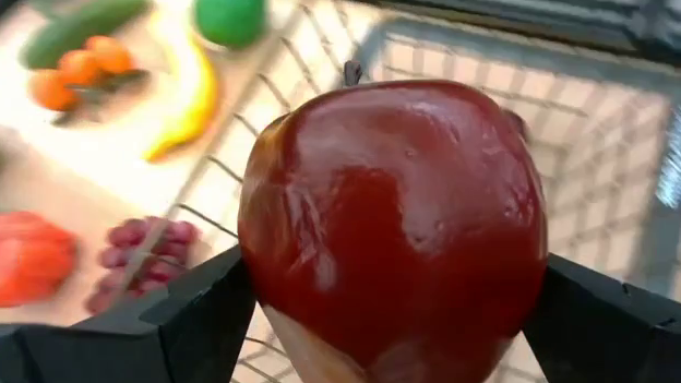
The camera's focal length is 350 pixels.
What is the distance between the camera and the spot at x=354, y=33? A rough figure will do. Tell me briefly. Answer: Maybe 37 cm.
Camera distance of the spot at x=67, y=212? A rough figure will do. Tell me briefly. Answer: That's 35 cm.
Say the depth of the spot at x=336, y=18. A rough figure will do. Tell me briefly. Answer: It's roughly 38 cm from the lens.
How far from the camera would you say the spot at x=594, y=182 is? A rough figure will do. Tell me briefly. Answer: Looks like 26 cm.
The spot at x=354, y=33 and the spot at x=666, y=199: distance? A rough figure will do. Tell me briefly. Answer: 30 cm
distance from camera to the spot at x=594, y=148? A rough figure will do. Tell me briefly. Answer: Looks like 27 cm.
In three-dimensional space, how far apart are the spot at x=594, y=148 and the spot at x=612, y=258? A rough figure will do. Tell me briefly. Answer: Just about 9 cm.
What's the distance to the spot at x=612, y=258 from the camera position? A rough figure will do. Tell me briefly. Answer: I'd estimate 23 cm.
